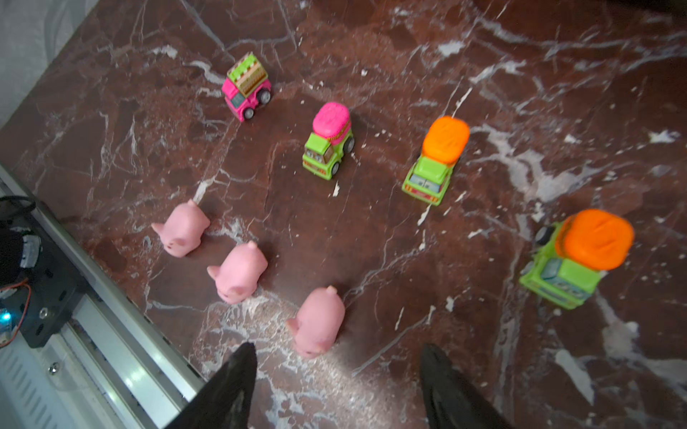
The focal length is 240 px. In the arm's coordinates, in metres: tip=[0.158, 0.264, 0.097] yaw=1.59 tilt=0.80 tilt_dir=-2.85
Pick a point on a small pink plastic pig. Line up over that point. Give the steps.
Small pink plastic pig: pixel (316, 325)
Spot straight below the gripper: (364, 327)
Gap right in the image ≈ -0.029 m
Gap up in the image ≈ 0.004 m
Image right, in the arm's axes = (cos(yaw), sin(yaw)) = (cos(1.59), sin(1.59)) = (-0.019, 1.000)
Image up, in the arm's axes = (-sin(yaw), cos(yaw)) = (-1.000, -0.019)
Move = gap right · image right + gap up · image up = -0.029 · (-0.019, 1.000) + 0.004 · (-1.000, -0.019) = (-0.003, -0.029) m
Target = tip + move = (0.158, 0.264) + (-0.003, -0.029) = (0.155, 0.235) m
Distance to move = √((-0.003)² + (-0.029)²) = 0.029 m
Lined up already (within 0.02 m)? 0.029 ≥ 0.02, so no
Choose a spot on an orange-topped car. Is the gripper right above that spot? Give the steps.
Orange-topped car: pixel (585, 245)
Spot straight below the gripper: (364, 327)
Gap right in the image ≈ 0.125 m
Gap up in the image ≈ 0.045 m
Image right, in the arm's axes = (cos(yaw), sin(yaw)) = (cos(1.59), sin(1.59)) = (-0.019, 1.000)
Image up, in the arm's axes = (-sin(yaw), cos(yaw)) = (-1.000, -0.019)
Move = gap right · image right + gap up · image up = 0.125 · (-0.019, 1.000) + 0.045 · (-1.000, -0.019) = (-0.047, 0.124) m
Target = tip + move = (0.158, 0.264) + (-0.047, 0.124) = (0.111, 0.388) m
Distance to move = √((-0.047)² + 0.124²) = 0.133 m
Lined up (within 0.02 m)? 0.133 ≥ 0.02, so no
